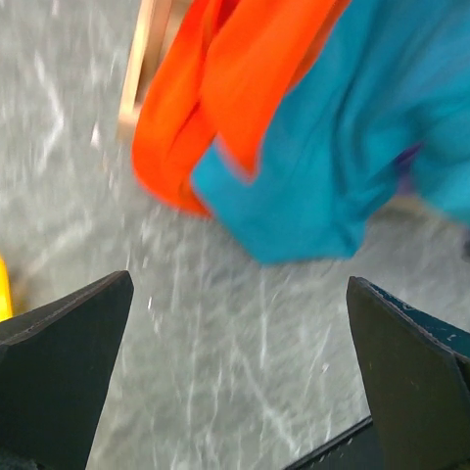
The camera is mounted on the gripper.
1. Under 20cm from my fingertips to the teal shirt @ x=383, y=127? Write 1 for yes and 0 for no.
0
